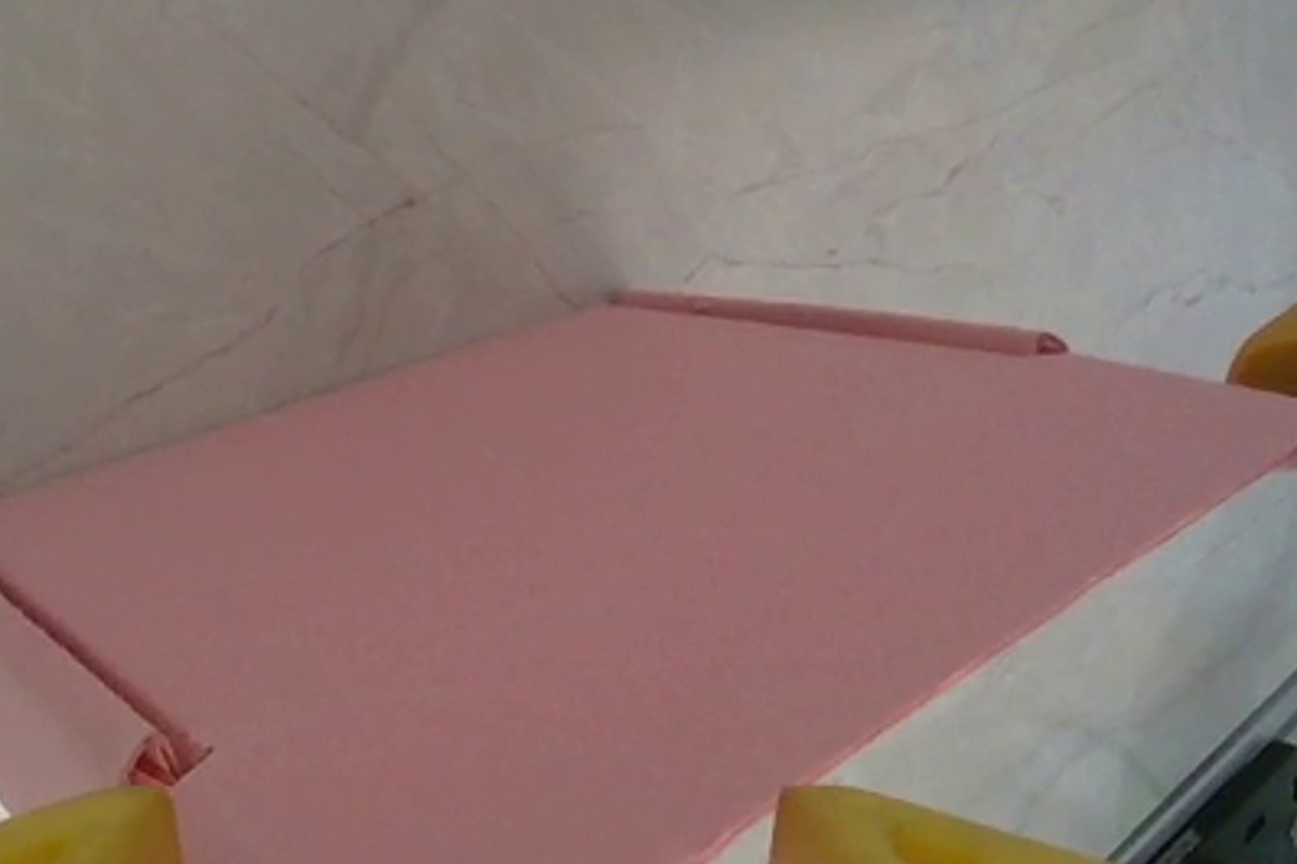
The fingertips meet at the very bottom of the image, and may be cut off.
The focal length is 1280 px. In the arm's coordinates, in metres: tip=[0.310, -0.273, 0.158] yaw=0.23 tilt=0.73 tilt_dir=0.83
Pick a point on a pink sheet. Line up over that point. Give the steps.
Pink sheet: pixel (477, 630)
Going straight down, the gripper lands at: (249, 726)
Gap right in the picture ≈ 0.028 m
Gap up in the picture ≈ 0.005 m
Picture right, in the arm's axes = (cos(yaw), sin(yaw)) = (cos(0.23), sin(0.23)) = (0.974, 0.228)
Picture up, in the arm's axes = (-sin(yaw), cos(yaw)) = (-0.228, 0.974)
Move = gap right * picture right + gap up * picture up = 0.028 * (0.974, 0.228) + 0.005 * (-0.228, 0.974) = (0.026, 0.011) m
Goal = tip + move = (0.310, -0.273) + (0.026, 0.011) = (0.336, -0.262) m
Length of the move = sqrt(0.026^2 + 0.011^2) = 0.028 m
Lined up before the move (within 0.02 m)? 0.028 >= 0.02, so no
